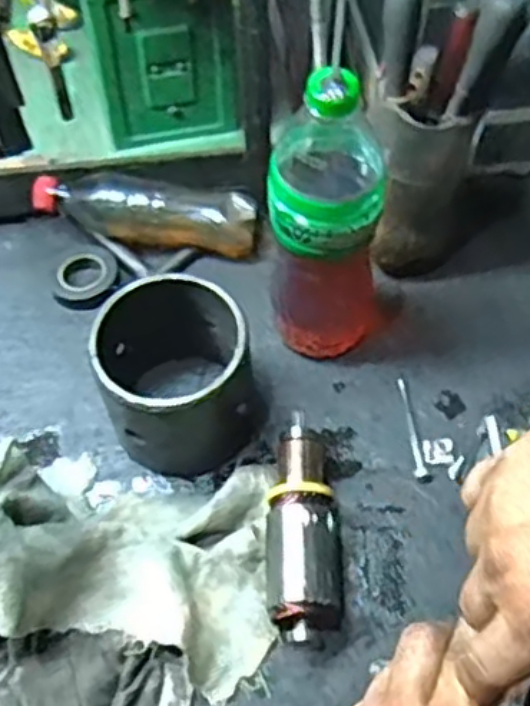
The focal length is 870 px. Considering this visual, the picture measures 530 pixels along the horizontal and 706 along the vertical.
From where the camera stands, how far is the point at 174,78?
33.65 inches

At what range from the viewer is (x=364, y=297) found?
69.9cm

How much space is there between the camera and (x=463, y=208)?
0.773 meters

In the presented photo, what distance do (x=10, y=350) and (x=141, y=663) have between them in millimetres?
288

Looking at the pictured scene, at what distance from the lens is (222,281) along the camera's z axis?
77.0cm

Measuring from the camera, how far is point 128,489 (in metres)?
0.670

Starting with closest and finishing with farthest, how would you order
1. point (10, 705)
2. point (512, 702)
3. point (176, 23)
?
point (512, 702)
point (10, 705)
point (176, 23)

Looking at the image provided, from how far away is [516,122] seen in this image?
0.824m

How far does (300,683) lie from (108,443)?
0.755ft

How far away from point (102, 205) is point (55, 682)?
0.375m

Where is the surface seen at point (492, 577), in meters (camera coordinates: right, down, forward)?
(0.099, 0.097, 0.382)

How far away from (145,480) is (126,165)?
282mm

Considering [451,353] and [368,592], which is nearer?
[368,592]

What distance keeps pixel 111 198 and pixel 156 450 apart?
0.788ft

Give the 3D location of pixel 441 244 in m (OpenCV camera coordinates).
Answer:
(0.151, -0.093, 0.738)

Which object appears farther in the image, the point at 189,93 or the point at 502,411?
the point at 189,93

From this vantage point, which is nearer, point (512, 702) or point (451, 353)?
point (512, 702)

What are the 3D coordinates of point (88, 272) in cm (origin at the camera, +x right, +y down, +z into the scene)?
(-15.4, -7.0, 76.8)

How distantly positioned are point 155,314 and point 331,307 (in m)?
0.162

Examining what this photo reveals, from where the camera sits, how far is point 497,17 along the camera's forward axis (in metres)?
0.557

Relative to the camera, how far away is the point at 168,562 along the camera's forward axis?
599mm

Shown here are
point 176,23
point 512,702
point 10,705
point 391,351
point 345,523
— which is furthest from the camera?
point 176,23

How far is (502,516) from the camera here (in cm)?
37.7
